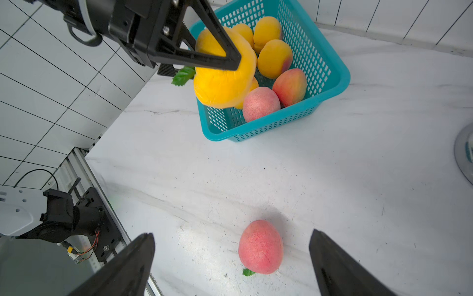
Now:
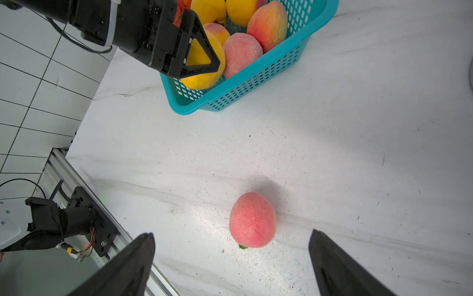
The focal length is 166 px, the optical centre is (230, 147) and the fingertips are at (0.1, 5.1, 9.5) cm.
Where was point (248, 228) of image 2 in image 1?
[258, 252]
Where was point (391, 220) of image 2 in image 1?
[389, 269]
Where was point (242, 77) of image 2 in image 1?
[265, 121]
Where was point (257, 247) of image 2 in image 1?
[264, 273]
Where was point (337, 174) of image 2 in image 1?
[341, 217]
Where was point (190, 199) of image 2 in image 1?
[200, 218]
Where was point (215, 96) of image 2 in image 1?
[242, 131]
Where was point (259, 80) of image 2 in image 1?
[278, 123]
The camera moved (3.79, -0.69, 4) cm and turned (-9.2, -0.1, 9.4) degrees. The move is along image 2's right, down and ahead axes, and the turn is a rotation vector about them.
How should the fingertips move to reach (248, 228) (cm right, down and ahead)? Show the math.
In image 1: (258, 252)
Lens distortion: small
With the camera's turn undone = (258, 252) rotated by (9.2, 0.1, -9.4) degrees = (269, 213)
Shift in x = 269 - 248 = 21 px
Pixels from centre = 269 - 230 = 39 px
Depth = (focal length * move right - pixels from centre * move ahead) / shift = (166 * 3.79 - 39 * 4) / 21 = (629.14 - 156) / 21 = 473.14 / 21 = 22.5 cm
Right of the camera: about 2.4 cm
Down from the camera: about 10.2 cm
Offset = (right, down, depth) - fingertips = (2.4, 10.2, 22.5) - (0.1, 5.1, 9.5) = (2.3, 5.1, 13.0) cm
Would closing now pinch that exact spot? no
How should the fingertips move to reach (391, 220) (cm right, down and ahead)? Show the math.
In image 1: (389, 269)
Lens distortion: small, but non-square pixels can throw off triangulation
Depth by eye: about 22.7 cm
Right of the camera: about 22.2 cm
Down from the camera: about 9.3 cm
Offset = (right, down, depth) - fingertips = (22.2, 9.3, 22.7) - (0.1, 5.1, 9.5) = (22.1, 4.2, 13.2) cm
Would closing now pinch that exact spot? no
